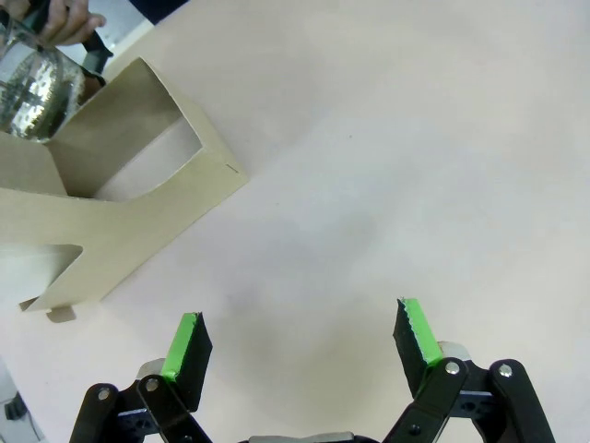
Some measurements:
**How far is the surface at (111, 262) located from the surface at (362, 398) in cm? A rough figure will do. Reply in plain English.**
The surface at (362, 398) lies at a distance from the surface at (111, 262) of about 21 centimeters.

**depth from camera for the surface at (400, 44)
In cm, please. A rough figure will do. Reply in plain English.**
In this image, the depth of the surface at (400, 44) is roughly 24 centimeters.

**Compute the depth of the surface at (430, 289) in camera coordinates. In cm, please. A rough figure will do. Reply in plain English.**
The camera depth at the surface at (430, 289) is 22 centimeters.

